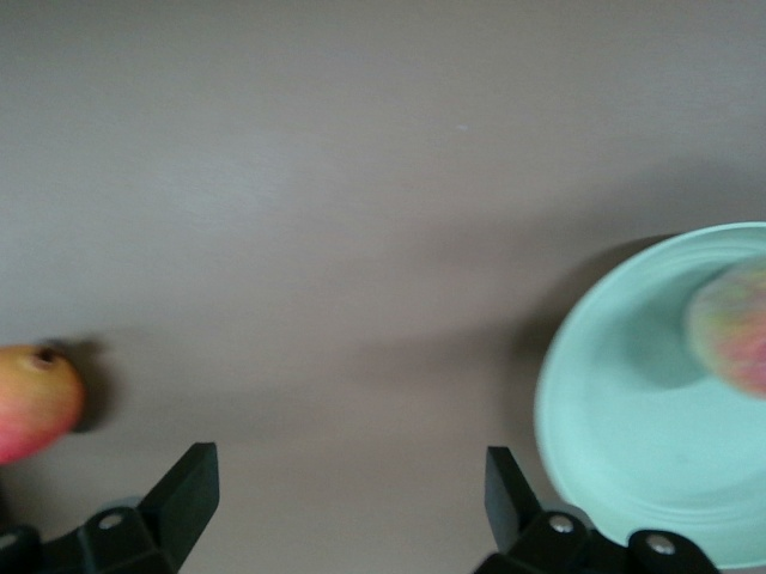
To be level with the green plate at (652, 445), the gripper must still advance 14.0 cm.
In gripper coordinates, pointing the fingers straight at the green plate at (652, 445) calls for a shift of 19.4 cm to the right and 6.4 cm down.
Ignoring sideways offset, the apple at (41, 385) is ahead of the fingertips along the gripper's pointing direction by 13.6 cm.
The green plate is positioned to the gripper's right.
